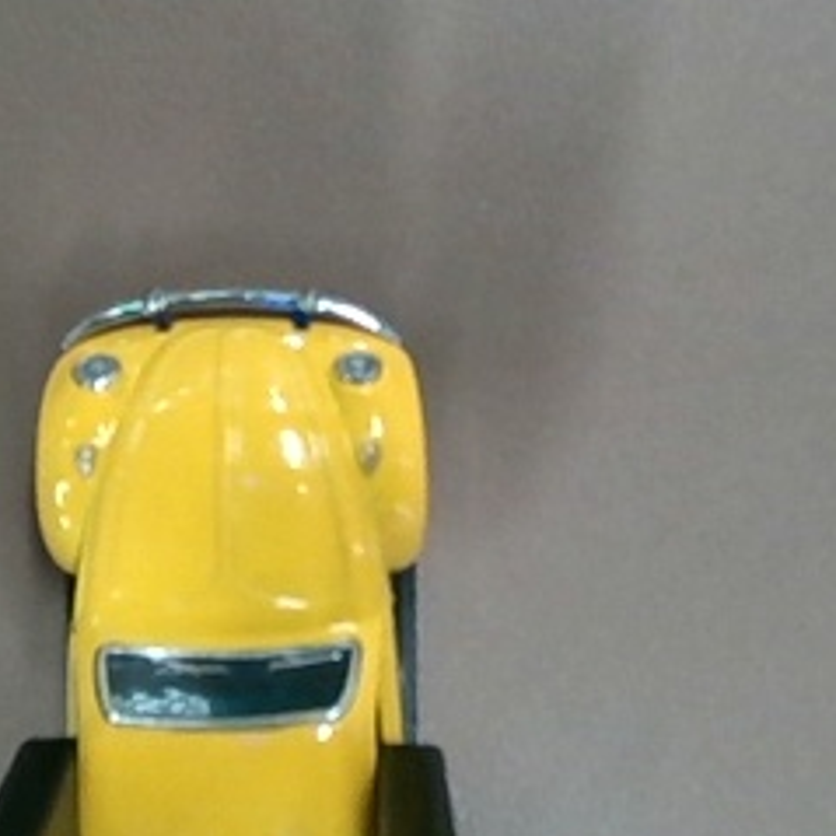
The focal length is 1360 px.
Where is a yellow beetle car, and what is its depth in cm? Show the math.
Position in the image: (229, 431)
Opposite edges: (71, 710), (411, 710)
Span in the image = 411 - 71 = 340 px
Real span ~ 3.8 cm
Depth = focal length * real span / span in the image = 1360 * 3.8 / 340 = 15.2 cm
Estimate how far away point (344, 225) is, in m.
0.169
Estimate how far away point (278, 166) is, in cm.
16.8
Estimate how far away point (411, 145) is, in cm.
16.8
